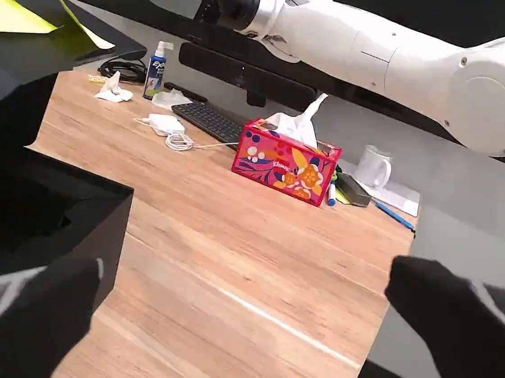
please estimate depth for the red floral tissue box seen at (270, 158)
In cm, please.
approx. 101.3 cm
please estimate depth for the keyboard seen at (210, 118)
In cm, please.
approx. 136.4 cm
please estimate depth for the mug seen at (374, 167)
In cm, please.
approx. 120.1 cm
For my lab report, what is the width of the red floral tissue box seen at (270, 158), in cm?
approx. 12.4 cm
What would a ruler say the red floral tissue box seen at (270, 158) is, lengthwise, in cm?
approx. 22.6 cm
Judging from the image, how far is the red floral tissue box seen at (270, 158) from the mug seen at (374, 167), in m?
approx. 0.353 m
